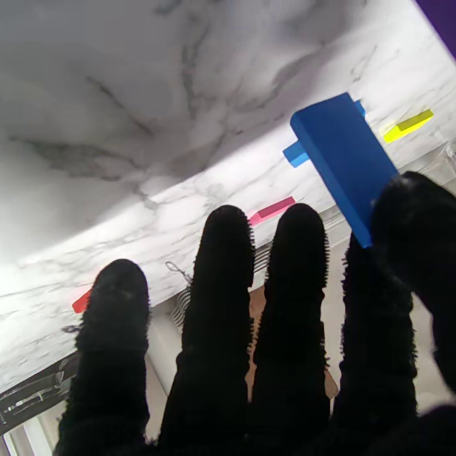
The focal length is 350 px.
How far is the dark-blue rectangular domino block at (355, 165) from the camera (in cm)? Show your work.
True size ≈ 1.9 cm
Edges: (325, 184), (383, 148)
Size in the image = √((383 − 325)² + (184 − 148)²) = 68 px
Depth = focal length × true size / size in the image = 350 × 1.9 / 68 = 9.8 cm
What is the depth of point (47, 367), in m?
0.553
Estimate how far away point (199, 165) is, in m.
0.132
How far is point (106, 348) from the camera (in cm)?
9.7
